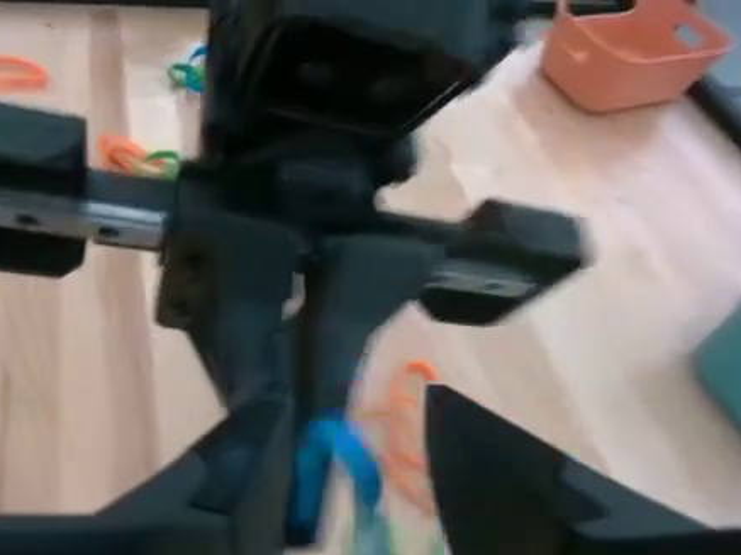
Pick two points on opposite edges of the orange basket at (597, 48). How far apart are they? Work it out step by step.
True size ~ 15.6 cm
Edge pixels: (543, 56), (723, 56)
Size in the image = 723 - 543 = 180 px
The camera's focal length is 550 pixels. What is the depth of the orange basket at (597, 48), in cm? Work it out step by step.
Depth = focal length * true size / size in the image = 550 * 15.6 / 180 = 47.7 cm
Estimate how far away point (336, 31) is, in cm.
11.7
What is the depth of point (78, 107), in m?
0.393
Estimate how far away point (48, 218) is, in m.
0.142
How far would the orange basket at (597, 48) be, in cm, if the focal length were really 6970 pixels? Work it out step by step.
Depth = focal length * true size / size in the image = 6970 * 15.6 / 180 = 604.1 cm
